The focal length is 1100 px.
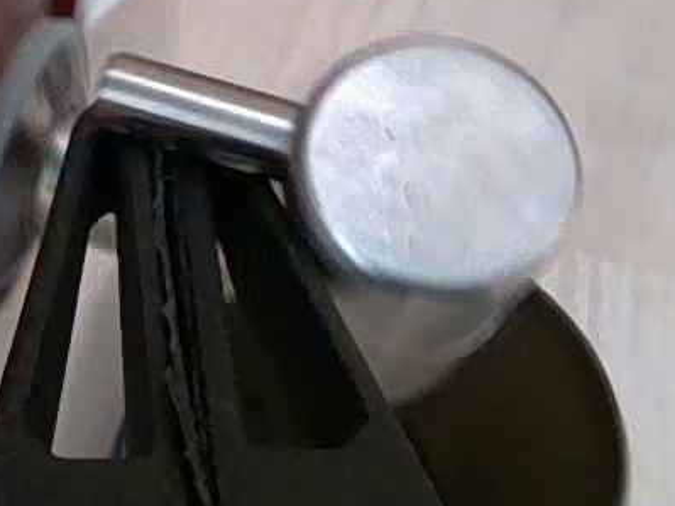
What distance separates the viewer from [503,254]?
4.32 inches

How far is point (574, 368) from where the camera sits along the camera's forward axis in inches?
8.76

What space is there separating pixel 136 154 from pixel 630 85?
344 millimetres

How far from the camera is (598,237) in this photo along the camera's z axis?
0.410m

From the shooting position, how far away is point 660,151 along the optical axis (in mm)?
425

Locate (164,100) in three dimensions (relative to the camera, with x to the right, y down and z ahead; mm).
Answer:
(-18, -16, 113)

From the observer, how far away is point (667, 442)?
38.7 centimetres

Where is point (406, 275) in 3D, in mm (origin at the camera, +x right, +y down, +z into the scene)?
(6, 2, 106)

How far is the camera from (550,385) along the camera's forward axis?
221mm

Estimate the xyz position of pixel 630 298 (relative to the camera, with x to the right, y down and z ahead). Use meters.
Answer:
(0.092, 0.014, 0.404)

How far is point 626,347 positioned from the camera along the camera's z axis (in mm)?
397

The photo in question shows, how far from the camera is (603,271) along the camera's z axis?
406mm

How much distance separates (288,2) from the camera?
436 millimetres
